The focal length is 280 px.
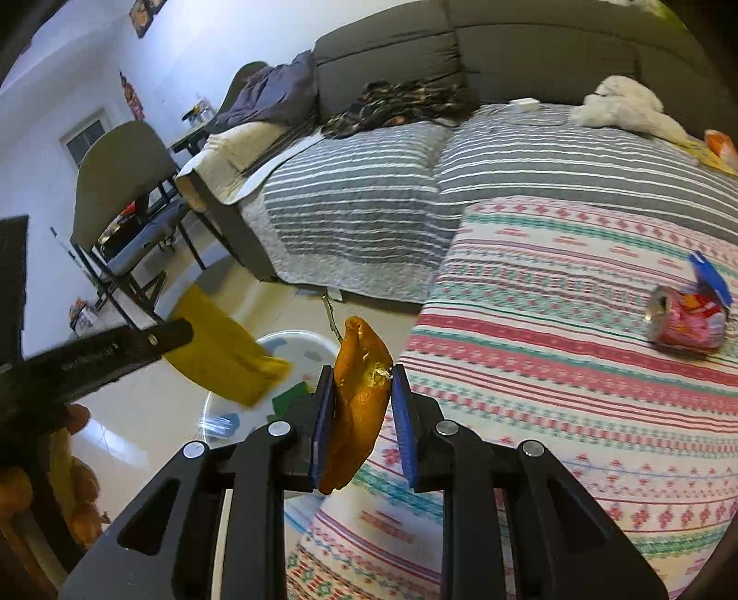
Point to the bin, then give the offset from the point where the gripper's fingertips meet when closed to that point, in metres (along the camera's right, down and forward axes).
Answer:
(295, 341), offset (-0.080, 0.005, 0.192)

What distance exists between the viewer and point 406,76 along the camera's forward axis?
657 millimetres

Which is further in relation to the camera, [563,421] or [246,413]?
[246,413]

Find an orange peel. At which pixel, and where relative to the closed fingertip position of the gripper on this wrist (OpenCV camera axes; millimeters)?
(357,392), offset (-3, -2, -20)

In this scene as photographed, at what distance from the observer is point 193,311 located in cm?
17.1

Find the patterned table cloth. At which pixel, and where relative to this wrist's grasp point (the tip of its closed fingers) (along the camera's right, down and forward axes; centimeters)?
(576, 369), offset (16.3, 1.3, 4.0)

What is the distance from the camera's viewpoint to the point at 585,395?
153mm

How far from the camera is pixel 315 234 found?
61.8cm

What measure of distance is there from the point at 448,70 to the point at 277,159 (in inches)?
22.66

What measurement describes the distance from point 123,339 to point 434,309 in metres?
0.247

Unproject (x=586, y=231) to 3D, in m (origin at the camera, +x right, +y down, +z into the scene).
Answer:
(0.258, -0.086, 0.245)

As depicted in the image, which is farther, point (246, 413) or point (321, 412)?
point (246, 413)

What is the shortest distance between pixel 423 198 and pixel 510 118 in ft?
1.083

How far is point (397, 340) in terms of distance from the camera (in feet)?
2.131

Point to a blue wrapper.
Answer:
(710, 277)

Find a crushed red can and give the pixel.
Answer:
(687, 323)

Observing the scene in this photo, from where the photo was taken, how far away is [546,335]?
0.199m

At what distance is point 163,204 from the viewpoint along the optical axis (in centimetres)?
102.6

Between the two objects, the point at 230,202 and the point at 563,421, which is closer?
the point at 563,421

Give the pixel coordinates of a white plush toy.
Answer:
(622,106)

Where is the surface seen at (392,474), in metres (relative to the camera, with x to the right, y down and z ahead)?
(0.020, 0.117, 0.172)

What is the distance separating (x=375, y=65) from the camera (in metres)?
0.684

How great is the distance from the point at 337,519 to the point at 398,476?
0.180 ft
